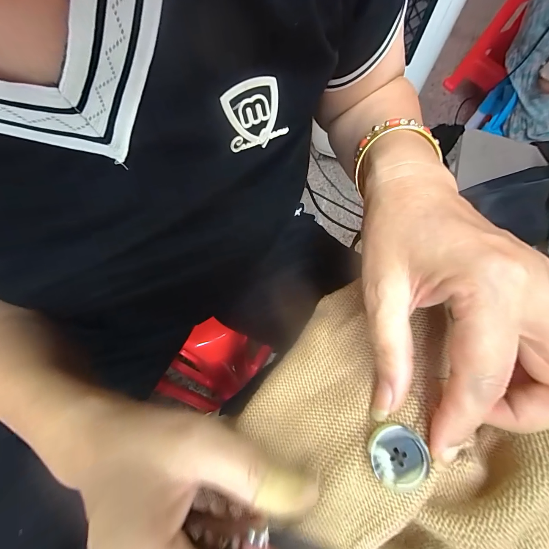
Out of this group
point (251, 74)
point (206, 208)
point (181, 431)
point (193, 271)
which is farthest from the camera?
point (193, 271)

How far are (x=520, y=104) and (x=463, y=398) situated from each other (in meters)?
1.311

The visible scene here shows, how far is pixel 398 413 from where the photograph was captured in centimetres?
14.0

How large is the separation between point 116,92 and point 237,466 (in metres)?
0.179

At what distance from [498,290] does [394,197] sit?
6.7cm

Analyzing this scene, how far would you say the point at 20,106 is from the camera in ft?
0.403

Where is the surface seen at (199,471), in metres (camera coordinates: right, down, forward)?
(-0.033, 0.086, 0.127)

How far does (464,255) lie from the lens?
11.5cm

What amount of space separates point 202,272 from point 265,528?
6.82 inches

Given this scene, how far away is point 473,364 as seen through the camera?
110mm

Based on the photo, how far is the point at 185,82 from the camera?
147 mm

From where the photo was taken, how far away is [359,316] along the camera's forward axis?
17.6cm

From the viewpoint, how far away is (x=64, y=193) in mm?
164

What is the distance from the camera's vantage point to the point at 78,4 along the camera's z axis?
10.7 centimetres

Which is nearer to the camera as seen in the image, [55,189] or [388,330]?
[388,330]

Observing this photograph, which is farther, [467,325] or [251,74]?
[251,74]

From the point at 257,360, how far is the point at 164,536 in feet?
2.269

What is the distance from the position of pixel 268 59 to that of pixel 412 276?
0.133 meters

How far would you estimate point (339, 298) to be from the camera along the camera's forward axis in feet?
0.657

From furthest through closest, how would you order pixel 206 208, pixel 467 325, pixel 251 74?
pixel 206 208 > pixel 251 74 > pixel 467 325

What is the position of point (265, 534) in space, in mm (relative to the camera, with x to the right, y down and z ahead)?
(-4, 105, 117)

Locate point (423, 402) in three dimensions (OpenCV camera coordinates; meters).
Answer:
(0.072, 0.062, 0.140)

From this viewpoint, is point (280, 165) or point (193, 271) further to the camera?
point (193, 271)
